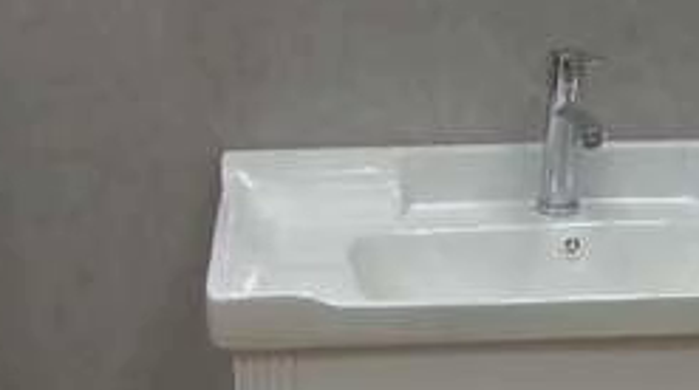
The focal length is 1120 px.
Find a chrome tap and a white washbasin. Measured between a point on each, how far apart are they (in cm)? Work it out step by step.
Chrome tap: at (575, 128), depth ≈ 122.4 cm
White washbasin: at (423, 241), depth ≈ 125.4 cm
Gap in the image plane ≈ 20.7 cm
Depth gap = 125.4 - 122.4 = 3.0 cm
Straight-line distance = √(gap in the image plane² + depth gap²) = √(20.7² + 3.0²) = 20.9 cm
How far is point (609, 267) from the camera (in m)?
1.262
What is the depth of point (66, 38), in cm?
130.4
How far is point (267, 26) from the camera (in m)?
1.313
